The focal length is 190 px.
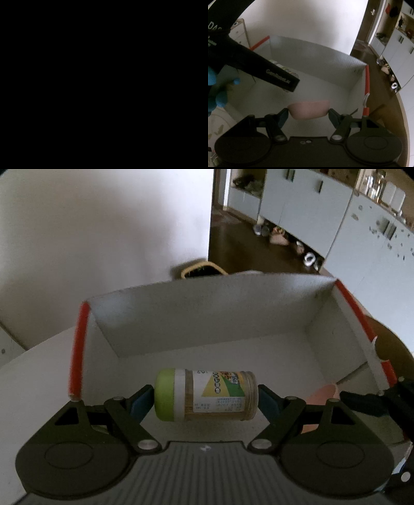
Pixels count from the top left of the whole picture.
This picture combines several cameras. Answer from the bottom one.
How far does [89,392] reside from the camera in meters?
0.131

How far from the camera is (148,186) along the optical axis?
0.590 m

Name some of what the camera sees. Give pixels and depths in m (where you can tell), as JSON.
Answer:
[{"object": "white worktop", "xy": [33, 376]}, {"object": "white box", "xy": [207, 314], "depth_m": 0.199}, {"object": "jar", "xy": [207, 395], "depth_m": 0.115}]

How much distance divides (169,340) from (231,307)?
0.081 meters

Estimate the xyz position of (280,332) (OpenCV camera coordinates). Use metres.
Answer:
(0.104, -0.010, 0.254)

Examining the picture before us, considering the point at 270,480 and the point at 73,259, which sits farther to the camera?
the point at 73,259

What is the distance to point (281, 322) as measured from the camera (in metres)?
0.236

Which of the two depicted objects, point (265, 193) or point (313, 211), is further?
point (265, 193)

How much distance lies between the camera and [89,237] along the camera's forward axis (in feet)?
2.070

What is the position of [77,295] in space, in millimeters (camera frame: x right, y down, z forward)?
(-642, -227, 804)

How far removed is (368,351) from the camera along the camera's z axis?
5.53 inches

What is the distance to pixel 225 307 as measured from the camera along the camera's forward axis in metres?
0.197

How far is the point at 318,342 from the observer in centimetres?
22.3

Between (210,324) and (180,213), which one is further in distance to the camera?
(180,213)

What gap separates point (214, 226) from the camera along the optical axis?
1975 mm

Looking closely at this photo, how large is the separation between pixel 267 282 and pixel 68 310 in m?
1.019

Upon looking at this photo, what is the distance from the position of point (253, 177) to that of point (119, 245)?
2.231 metres

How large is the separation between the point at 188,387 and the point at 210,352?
0.424ft
